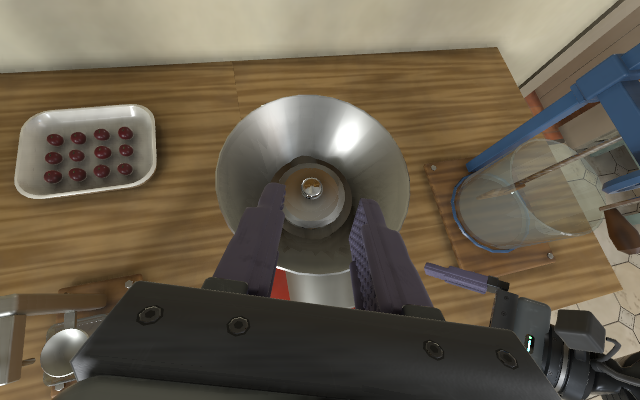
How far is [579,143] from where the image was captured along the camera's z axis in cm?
172.2

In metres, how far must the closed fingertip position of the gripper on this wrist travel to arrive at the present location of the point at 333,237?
0.10

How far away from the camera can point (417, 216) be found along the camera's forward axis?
521mm

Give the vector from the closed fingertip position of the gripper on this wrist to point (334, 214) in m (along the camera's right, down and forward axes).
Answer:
(0.014, 0.007, 0.104)

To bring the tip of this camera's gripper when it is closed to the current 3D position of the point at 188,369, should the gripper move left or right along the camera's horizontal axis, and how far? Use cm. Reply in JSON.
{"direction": "left", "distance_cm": 2.3}

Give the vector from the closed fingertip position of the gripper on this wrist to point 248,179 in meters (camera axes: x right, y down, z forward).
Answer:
(-0.063, -0.025, 0.088)

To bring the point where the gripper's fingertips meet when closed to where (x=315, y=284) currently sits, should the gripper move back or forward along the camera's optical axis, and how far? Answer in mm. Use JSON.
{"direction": "forward", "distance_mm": 90}

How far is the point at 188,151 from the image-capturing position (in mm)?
498

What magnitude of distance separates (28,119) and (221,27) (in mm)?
356

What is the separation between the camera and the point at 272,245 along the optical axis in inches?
3.88

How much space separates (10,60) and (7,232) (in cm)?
31.0

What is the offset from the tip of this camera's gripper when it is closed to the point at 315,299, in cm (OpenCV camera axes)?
(-0.3, 8.1, 8.7)

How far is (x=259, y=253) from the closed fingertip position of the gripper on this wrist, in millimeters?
65

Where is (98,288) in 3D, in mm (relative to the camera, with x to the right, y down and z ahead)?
(-325, 130, 397)

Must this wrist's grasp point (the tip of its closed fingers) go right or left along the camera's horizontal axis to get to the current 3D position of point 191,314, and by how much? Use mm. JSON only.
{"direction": "left", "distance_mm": 26}

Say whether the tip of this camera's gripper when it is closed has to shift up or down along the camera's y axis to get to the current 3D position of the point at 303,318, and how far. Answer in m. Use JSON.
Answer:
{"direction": "down", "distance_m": 0.020}

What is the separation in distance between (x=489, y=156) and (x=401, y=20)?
1.111 feet

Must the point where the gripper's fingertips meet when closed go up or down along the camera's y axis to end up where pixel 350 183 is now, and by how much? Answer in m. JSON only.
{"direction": "up", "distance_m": 0.024}

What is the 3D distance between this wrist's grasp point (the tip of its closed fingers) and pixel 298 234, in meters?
0.11

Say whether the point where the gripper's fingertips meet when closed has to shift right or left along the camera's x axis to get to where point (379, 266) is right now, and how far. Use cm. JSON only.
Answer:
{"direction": "right", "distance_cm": 2.2}
